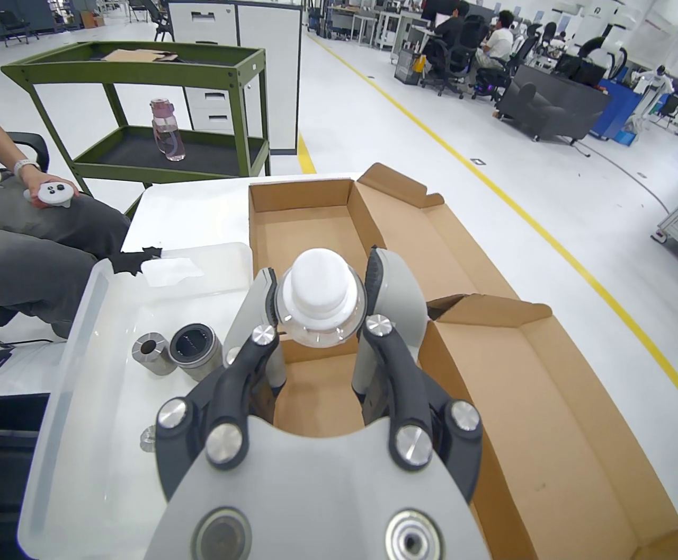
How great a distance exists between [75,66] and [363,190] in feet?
2.780

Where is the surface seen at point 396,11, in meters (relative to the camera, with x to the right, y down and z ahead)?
(1.354, -5.230, 4.762)

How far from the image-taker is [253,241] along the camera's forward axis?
434 mm

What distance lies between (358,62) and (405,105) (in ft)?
7.208

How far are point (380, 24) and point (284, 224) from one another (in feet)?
22.819

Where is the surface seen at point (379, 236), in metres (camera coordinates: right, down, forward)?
(0.083, -0.055, 0.430)

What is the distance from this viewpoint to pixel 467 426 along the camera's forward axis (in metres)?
0.066

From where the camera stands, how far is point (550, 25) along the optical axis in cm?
247.5

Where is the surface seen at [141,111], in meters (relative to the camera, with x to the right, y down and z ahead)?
(-1.813, -1.517, 2.312)

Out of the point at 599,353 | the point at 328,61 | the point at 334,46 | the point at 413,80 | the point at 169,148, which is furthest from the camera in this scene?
the point at 334,46

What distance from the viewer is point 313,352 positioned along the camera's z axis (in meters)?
0.336

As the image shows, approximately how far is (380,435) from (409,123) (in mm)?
3203

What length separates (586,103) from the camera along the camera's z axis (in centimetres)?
259.4

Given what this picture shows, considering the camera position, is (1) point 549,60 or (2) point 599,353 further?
(1) point 549,60

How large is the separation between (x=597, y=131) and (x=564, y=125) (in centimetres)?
133.9

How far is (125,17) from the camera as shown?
4.934 m

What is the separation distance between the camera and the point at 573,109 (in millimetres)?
2626

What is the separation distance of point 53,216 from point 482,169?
2.652 metres

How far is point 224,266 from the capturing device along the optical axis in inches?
14.61

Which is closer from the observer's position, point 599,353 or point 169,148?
point 169,148

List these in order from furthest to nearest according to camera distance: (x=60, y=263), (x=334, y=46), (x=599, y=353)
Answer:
(x=334, y=46), (x=599, y=353), (x=60, y=263)

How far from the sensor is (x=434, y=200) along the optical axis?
0.615m

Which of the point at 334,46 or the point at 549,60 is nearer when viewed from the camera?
the point at 549,60
